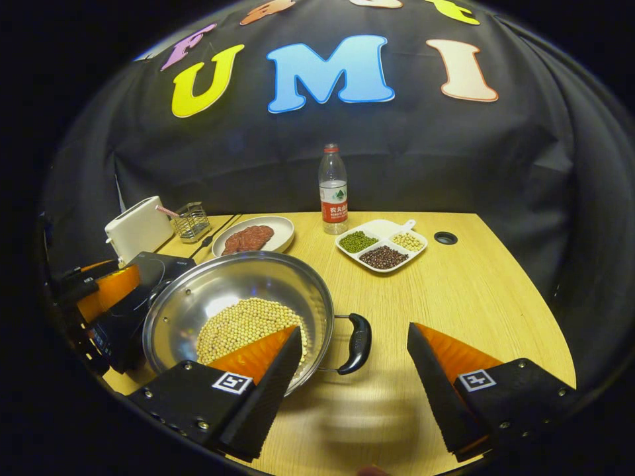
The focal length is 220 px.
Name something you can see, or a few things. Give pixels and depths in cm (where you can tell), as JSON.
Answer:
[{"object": "table", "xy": [469, 291], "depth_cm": 26.8}, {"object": "black loop handle", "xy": [356, 344]}]

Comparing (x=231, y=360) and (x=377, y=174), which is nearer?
(x=231, y=360)

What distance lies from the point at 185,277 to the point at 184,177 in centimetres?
59.4

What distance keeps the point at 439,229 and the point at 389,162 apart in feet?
0.763

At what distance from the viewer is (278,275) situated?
322 millimetres

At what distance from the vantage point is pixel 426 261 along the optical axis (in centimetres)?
35.8

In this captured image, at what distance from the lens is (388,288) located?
0.319 meters

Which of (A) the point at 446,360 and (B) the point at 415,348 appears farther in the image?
(B) the point at 415,348

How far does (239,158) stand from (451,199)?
65.2 cm

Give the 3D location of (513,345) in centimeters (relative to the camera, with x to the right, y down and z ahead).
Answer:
(25.4, 16.7, 15.4)

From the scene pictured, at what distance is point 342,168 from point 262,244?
0.267m

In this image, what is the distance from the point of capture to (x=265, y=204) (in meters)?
0.672

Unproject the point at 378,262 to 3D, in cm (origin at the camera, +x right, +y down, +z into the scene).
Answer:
(10.8, 4.9, 36.4)

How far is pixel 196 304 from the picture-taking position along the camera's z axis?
0.299 meters

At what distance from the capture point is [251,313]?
0.981 feet

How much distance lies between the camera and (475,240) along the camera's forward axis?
1.250ft

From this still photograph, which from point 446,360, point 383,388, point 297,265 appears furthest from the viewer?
point 297,265

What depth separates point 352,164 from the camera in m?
0.532
